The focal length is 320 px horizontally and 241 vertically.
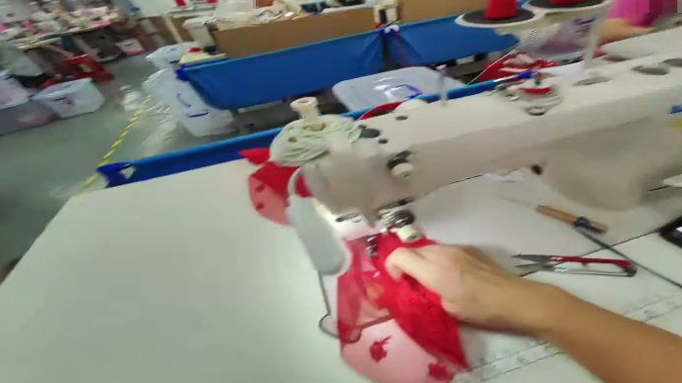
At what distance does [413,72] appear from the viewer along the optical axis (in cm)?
121.8

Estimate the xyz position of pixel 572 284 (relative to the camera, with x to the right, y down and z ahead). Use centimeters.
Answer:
(22.6, 11.8, 31.6)

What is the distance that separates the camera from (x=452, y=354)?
28.6cm

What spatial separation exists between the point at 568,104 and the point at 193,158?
0.677m

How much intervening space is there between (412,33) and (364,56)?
0.351m

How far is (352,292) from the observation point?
1.185 ft

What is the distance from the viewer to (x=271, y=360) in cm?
33.3

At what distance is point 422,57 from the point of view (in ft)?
5.641

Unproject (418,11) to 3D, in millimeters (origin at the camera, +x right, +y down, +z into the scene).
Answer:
(406, -1270, 1452)

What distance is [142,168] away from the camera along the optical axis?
28.14 inches

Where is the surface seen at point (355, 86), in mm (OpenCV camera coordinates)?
(56, -546, 1146)

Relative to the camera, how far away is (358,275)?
37.1 centimetres

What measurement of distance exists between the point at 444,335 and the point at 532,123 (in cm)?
23.9

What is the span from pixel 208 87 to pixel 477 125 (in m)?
1.566

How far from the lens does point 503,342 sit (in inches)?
11.56

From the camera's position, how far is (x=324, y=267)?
226mm
